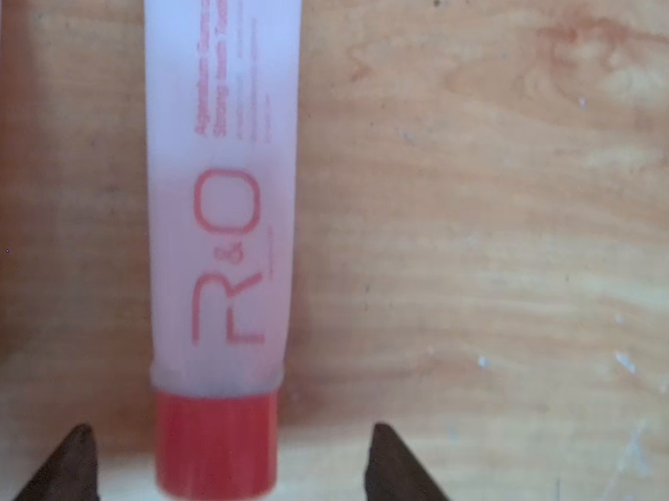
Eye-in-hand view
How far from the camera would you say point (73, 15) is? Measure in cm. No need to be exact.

Depth: 10 cm.

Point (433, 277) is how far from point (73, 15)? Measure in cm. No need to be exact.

About 12 cm apart.

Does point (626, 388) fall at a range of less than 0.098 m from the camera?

no

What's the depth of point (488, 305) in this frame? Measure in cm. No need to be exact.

The camera is 15 cm from point (488, 305).

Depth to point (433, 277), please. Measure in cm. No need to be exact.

The camera is 15 cm from point (433, 277).

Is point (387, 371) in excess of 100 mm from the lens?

yes

